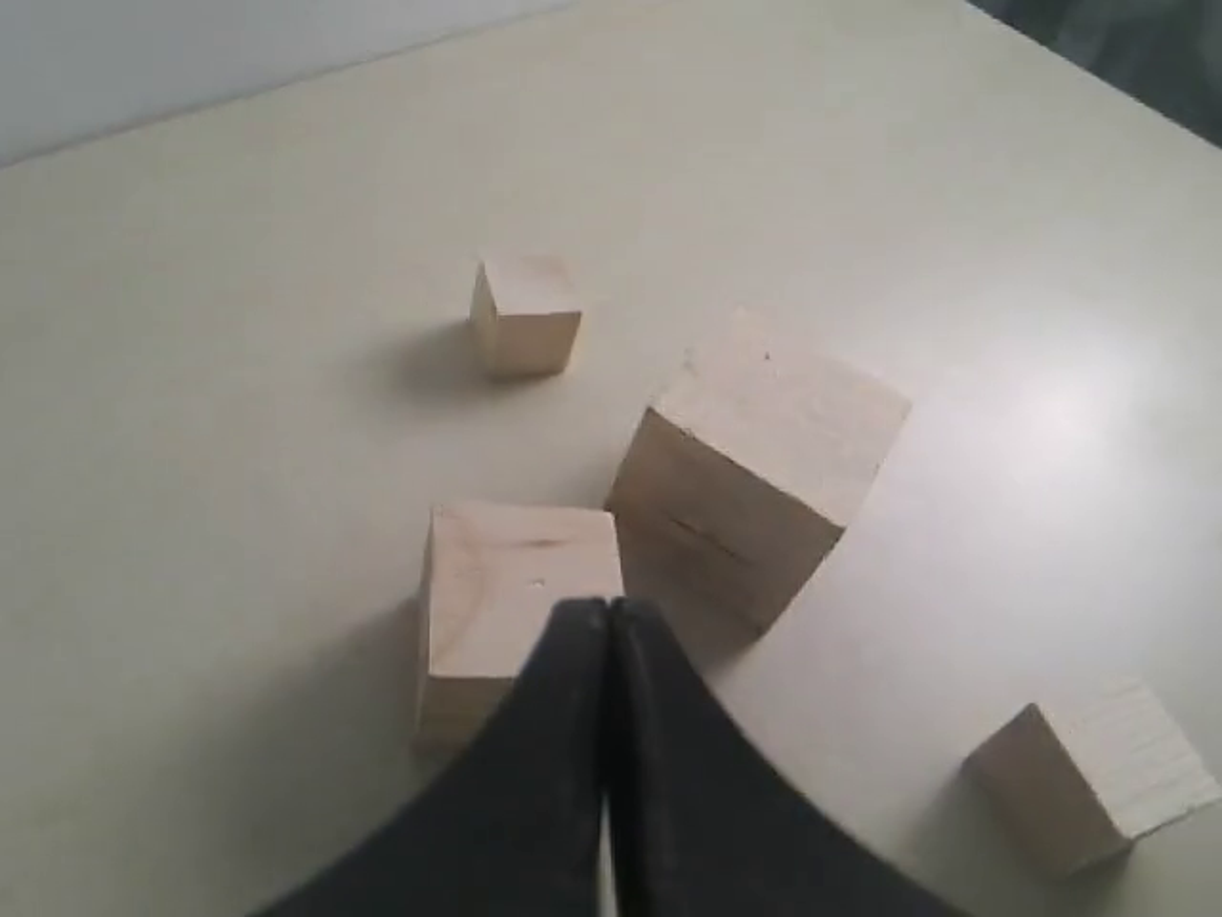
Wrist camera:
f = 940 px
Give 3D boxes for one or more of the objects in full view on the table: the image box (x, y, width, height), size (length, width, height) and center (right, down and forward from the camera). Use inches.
- wooden block: [472, 256, 110, 122]; [1.6, 1.3, 1.6]; [-1.6, -2.4, 16.6] in

